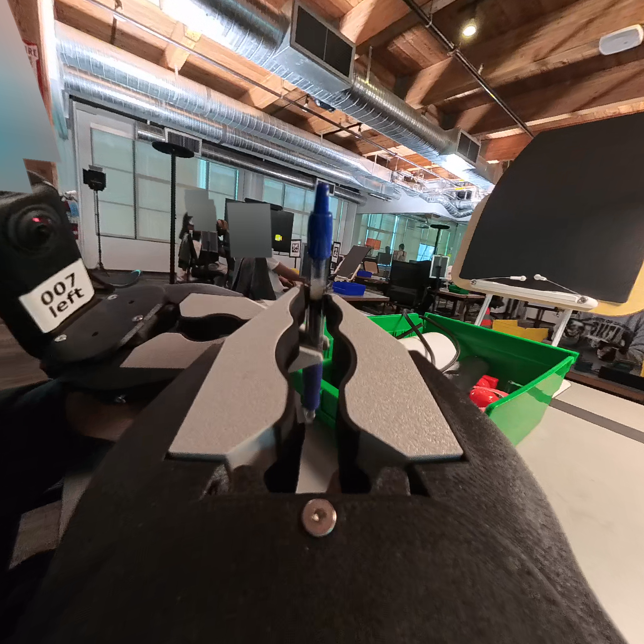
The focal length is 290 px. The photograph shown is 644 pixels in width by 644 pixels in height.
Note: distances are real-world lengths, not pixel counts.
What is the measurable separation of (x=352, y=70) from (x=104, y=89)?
10.882ft

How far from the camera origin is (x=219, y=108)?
4057 millimetres

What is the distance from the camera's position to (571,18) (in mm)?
2510

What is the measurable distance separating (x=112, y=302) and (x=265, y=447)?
0.180 meters

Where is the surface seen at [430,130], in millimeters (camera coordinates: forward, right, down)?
(3598, 1353, -2404)

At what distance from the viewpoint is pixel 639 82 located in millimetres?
3019

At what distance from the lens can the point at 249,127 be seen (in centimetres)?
446.8

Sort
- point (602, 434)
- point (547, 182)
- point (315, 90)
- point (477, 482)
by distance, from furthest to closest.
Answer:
point (315, 90) → point (547, 182) → point (602, 434) → point (477, 482)

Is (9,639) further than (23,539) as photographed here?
No

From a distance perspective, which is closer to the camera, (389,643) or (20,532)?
(389,643)

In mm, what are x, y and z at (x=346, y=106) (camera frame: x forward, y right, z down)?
(3044, 258, -2296)

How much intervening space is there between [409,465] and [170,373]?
11.9 centimetres

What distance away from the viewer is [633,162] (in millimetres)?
513

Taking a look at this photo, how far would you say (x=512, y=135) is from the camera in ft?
15.906

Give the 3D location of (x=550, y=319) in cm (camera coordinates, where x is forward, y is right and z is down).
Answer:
(464.9, 364.8, -3.8)

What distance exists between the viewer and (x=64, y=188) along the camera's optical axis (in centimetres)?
402.9

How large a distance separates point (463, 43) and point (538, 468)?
13.391 feet

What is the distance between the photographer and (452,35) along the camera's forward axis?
2926 millimetres

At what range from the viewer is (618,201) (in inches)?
19.69

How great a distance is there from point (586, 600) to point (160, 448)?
0.082 m

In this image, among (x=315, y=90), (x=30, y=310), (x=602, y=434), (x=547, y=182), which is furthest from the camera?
(x=315, y=90)

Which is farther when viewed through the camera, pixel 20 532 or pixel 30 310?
pixel 20 532

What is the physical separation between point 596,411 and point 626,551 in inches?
12.35
